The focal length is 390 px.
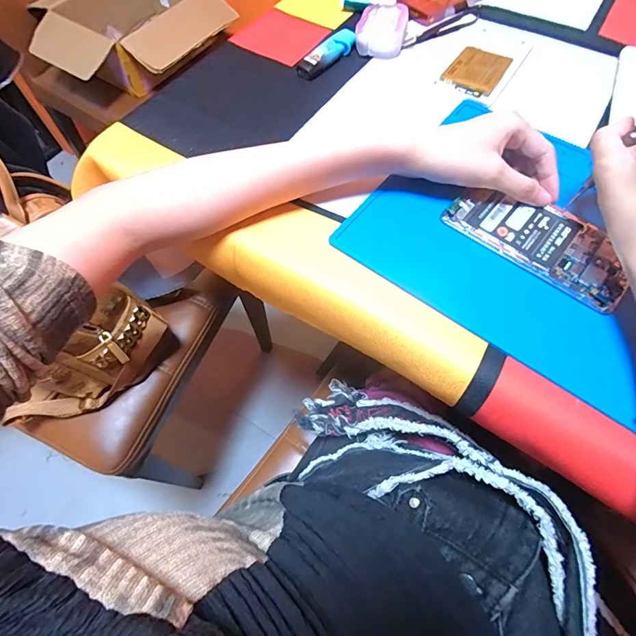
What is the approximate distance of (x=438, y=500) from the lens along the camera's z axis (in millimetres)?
313

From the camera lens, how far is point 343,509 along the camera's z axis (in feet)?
1.041

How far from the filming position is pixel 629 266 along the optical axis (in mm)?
242

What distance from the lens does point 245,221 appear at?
0.326 m

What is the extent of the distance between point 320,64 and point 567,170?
274mm

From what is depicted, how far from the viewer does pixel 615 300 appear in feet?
0.916

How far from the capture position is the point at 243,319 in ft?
3.655

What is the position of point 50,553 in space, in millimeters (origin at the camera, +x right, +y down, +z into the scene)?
(-118, 104, 172)

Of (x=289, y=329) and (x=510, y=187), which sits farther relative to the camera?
(x=289, y=329)

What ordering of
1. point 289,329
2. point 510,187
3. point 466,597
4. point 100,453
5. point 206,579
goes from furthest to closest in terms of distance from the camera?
1. point 289,329
2. point 100,453
3. point 510,187
4. point 466,597
5. point 206,579

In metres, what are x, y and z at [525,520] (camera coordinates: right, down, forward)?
(0.168, 0.163, 0.313)

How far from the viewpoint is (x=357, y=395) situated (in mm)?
427

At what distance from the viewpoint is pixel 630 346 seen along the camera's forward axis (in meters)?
0.267

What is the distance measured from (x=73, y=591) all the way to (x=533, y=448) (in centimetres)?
27.7

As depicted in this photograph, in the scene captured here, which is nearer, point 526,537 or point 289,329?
point 526,537

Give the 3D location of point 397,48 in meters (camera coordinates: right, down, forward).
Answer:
(0.088, -0.297, 0.427)

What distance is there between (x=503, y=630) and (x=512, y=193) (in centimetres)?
32.3

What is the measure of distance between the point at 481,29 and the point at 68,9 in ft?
3.238

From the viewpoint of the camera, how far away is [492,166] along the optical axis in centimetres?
30.0

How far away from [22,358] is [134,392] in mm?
379

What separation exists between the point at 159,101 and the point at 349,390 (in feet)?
1.214

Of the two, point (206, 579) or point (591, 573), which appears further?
point (591, 573)

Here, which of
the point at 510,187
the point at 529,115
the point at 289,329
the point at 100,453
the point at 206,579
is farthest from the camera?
the point at 289,329
